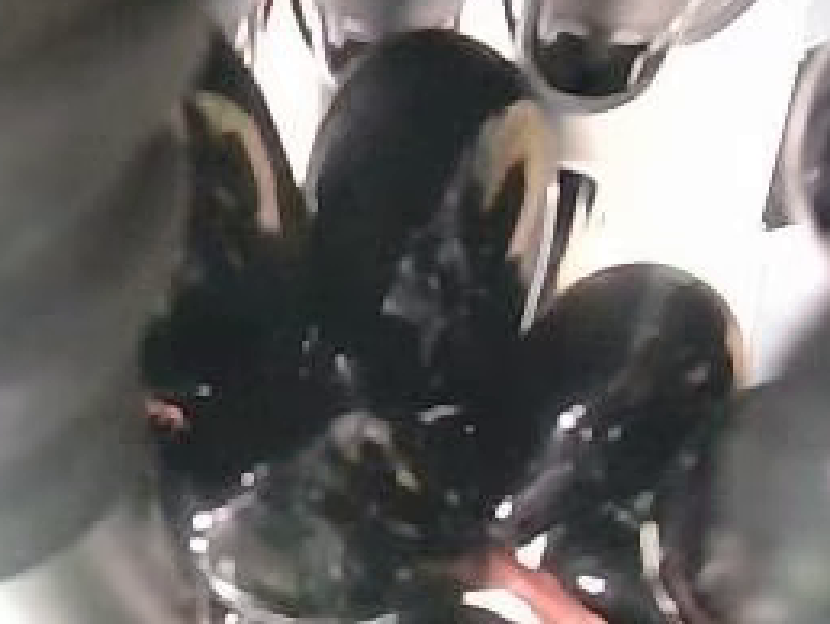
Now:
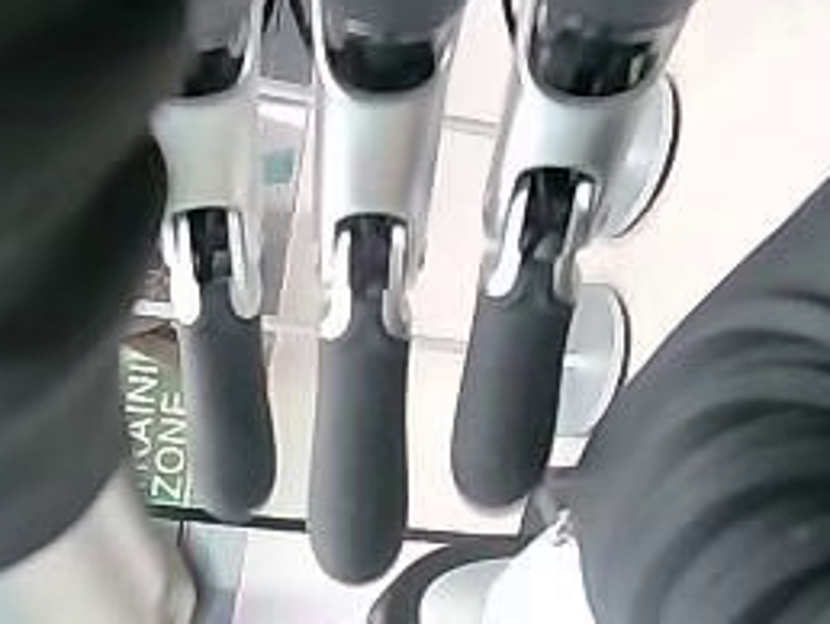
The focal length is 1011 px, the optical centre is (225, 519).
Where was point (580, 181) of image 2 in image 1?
moved
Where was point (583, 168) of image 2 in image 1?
moved
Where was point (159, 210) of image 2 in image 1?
on the gripper
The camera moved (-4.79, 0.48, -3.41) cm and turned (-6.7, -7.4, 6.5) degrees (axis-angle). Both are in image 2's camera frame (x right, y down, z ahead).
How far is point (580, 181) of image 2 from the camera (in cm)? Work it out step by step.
In image 1: it moved, so can't triangulate
Estimated depth ≈ 13.3 cm
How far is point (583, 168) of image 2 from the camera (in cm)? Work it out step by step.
In image 1: it moved, so can't triangulate
Estimated depth ≈ 13.1 cm
